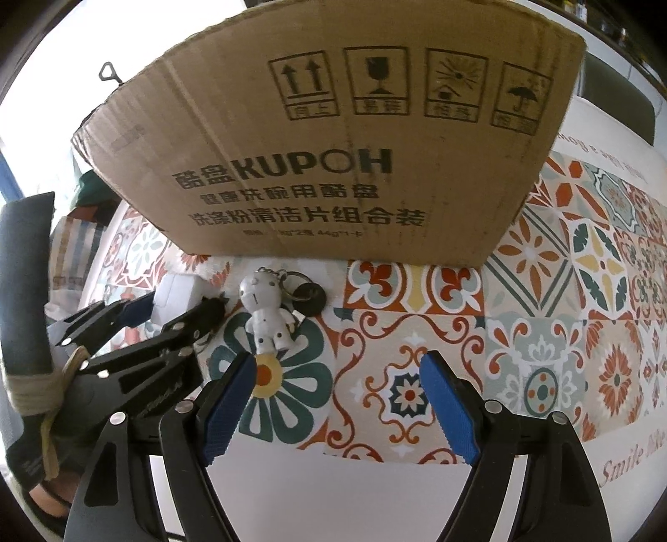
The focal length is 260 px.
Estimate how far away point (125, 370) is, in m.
0.078
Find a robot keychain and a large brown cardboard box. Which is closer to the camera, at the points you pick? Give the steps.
Robot keychain: at (272, 324), depth ≈ 14.5 cm
Large brown cardboard box: at (394, 130), depth ≈ 7.1 cm
Comparison: 7.1 < 14.5
Closer: large brown cardboard box
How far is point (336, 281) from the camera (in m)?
0.169
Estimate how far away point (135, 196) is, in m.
0.115
